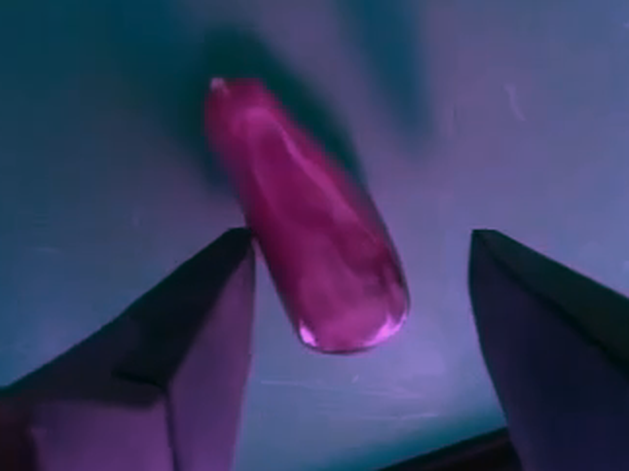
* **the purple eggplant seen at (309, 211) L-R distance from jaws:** Left by 10 mm
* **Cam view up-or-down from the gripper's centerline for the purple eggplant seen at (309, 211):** Up
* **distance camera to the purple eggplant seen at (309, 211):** 94 mm
